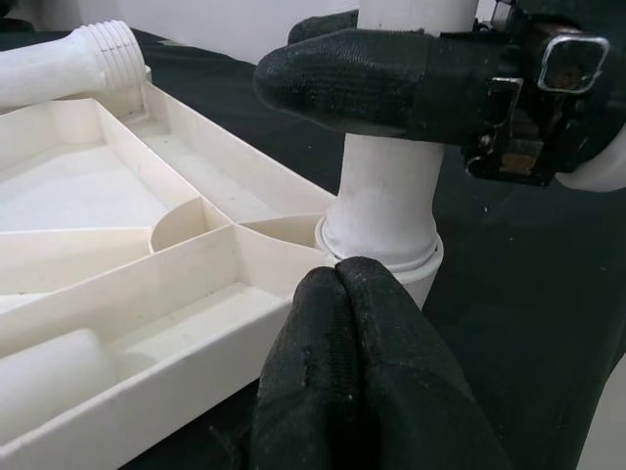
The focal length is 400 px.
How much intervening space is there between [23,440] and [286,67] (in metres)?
0.10

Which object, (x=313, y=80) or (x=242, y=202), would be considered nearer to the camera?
(x=313, y=80)

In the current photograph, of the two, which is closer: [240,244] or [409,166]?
[409,166]

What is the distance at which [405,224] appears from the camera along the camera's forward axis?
129 millimetres

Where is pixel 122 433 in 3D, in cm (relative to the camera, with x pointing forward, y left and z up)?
(9.8, 4.8, -4.7)

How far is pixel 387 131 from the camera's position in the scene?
0.09m

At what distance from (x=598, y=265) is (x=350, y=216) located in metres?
0.17

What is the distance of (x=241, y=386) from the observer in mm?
127

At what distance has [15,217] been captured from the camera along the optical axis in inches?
7.92

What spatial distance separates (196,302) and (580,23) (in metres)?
0.15

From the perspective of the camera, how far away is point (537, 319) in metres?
0.18

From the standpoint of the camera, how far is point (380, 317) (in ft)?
0.22

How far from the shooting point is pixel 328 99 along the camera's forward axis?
0.293ft

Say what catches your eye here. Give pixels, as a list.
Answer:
- corner socket [386, 257]

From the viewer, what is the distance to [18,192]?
0.22m

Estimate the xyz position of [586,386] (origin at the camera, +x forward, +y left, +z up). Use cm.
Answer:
(15.4, -10.6, -5.5)

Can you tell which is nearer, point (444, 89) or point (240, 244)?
point (444, 89)
